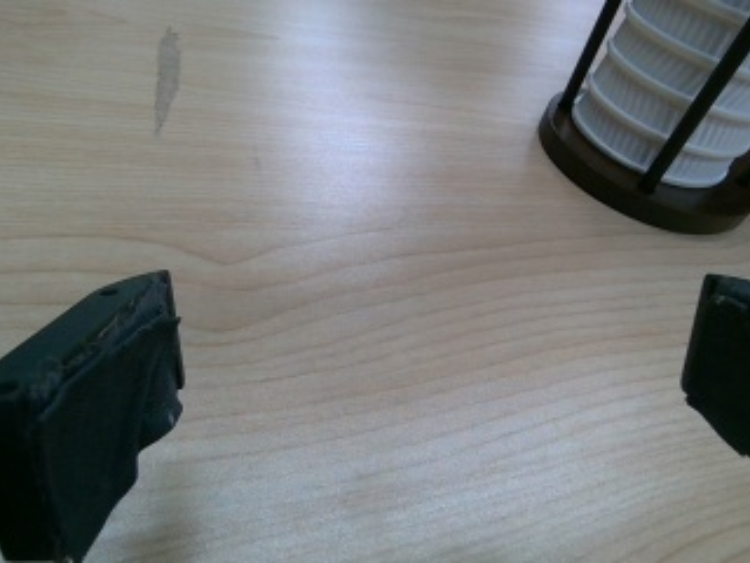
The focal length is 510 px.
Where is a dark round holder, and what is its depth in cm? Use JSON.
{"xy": [685, 209], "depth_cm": 21.5}
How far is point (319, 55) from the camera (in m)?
0.26
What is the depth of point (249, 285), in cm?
14.8
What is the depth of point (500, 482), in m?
0.12
